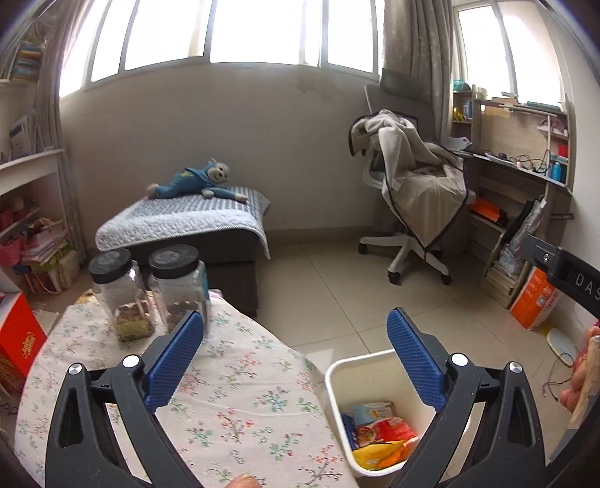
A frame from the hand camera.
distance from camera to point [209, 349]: 36.7 centimetres
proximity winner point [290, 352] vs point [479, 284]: Point [290, 352]
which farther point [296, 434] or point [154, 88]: Point [154, 88]
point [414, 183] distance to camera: 81.2 centimetres
